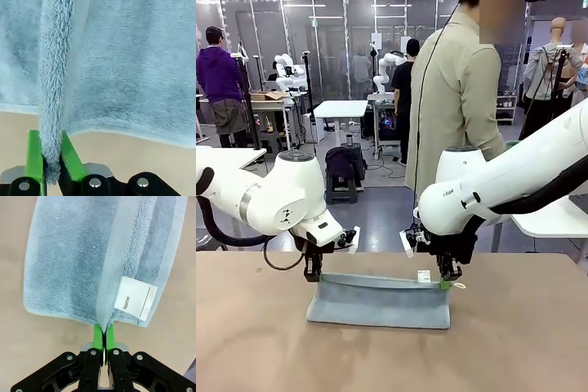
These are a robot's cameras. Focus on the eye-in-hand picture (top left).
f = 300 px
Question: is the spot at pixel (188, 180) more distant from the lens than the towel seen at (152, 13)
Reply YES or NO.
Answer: YES.

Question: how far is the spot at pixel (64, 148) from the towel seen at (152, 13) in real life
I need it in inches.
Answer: ~3.4 inches.

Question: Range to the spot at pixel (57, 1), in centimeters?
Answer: ~12.0 centimeters.

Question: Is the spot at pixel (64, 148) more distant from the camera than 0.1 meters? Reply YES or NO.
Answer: YES.

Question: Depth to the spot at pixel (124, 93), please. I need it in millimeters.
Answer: ~179 millimeters.

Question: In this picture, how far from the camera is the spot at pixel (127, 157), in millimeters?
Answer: ~211 millimeters.

